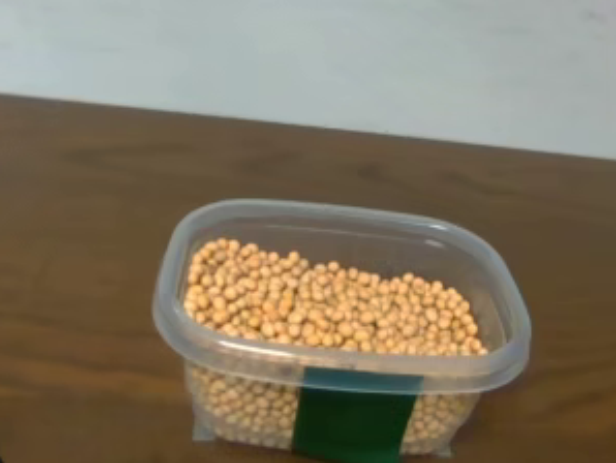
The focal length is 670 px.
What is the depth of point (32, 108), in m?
0.572
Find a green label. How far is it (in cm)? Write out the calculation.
Position in the image: (350, 428)
Endpoints: (300, 406), (406, 425)
Span in pixels = sqrt((406 - 300)**2 + (425 - 406)**2) = 108 px
Real span ~ 4.5 cm
Distance from the camera = focal length * real span / span in pixels = 670 * 4.5 / 108 = 27.9 cm
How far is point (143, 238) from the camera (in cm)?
42.8
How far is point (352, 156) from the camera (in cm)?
57.1
